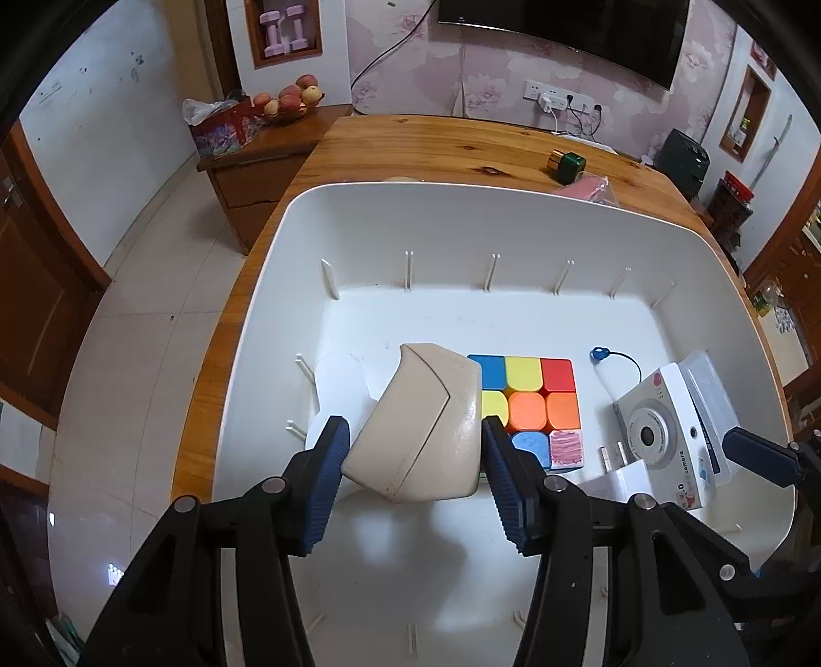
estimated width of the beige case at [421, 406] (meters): 0.040
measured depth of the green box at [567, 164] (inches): 12.1
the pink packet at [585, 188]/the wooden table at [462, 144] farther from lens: wooden table
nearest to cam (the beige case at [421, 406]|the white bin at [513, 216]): beige case
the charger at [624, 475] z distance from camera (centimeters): 12.0
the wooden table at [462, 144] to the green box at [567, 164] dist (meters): 0.149
